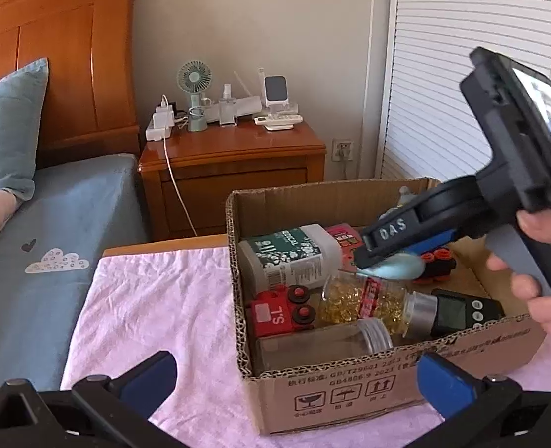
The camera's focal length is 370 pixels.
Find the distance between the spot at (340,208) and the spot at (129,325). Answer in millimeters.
About 269mm.
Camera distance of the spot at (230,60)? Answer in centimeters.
About 114.5cm.
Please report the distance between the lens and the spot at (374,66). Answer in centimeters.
About 122.2cm.
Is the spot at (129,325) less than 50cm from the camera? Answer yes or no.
Yes.
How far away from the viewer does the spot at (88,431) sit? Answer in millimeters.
About 79mm.
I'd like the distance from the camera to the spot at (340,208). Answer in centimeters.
About 43.6cm.
